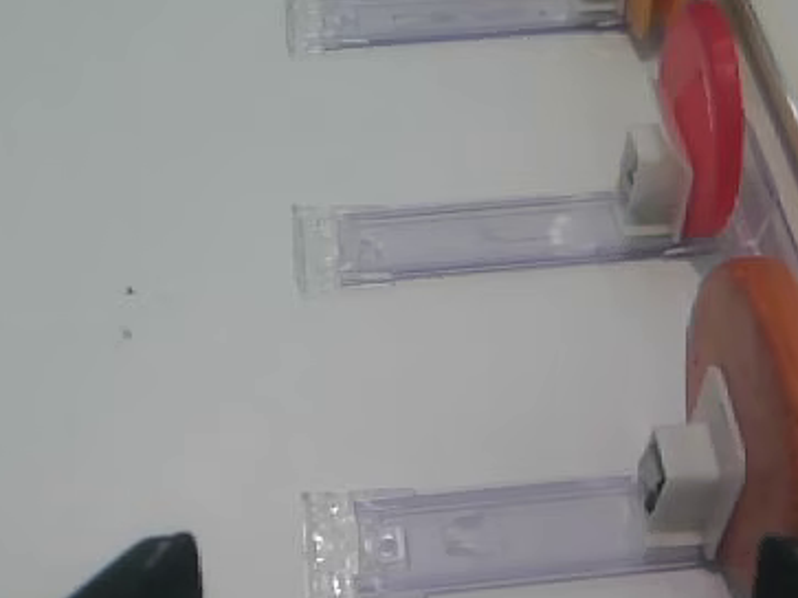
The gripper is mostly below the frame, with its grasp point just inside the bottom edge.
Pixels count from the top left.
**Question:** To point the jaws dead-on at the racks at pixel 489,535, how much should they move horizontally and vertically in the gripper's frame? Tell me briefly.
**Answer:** Go 0.8 cm to the right and 11.7 cm down.

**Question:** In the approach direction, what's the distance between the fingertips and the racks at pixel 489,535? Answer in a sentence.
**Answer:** Depth-wise, along the approach, the racks at pixel 489,535 lie in front of the fingers by 19.4 cm.

